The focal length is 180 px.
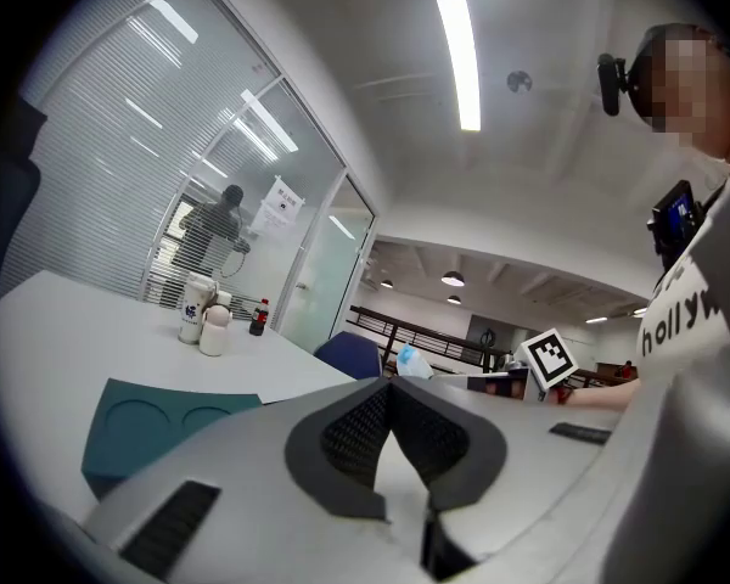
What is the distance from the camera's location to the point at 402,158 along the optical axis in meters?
2.732

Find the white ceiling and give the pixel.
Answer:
[557, 138]

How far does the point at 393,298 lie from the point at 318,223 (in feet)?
11.413

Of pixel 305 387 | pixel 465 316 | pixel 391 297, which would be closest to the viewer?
pixel 305 387

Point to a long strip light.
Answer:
(459, 60)

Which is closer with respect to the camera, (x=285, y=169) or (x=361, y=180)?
(x=285, y=169)

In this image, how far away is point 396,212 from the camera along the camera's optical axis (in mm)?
2816

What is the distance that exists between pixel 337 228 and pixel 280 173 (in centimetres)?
96.3

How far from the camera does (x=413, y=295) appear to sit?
15.222 feet

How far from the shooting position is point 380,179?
2.445 meters

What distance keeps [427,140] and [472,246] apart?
5.892 ft

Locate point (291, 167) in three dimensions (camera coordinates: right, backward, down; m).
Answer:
(-0.618, -1.285, -1.014)

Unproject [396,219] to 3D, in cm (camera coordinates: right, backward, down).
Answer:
(48.7, -278.0, -116.4)

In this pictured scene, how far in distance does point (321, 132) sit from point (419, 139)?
5.728 ft

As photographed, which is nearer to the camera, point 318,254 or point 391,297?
point 318,254

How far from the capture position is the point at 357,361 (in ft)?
3.545

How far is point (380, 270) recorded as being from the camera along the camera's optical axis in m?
5.162

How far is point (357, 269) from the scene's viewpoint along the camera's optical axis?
256.7 centimetres

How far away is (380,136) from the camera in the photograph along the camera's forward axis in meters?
2.147
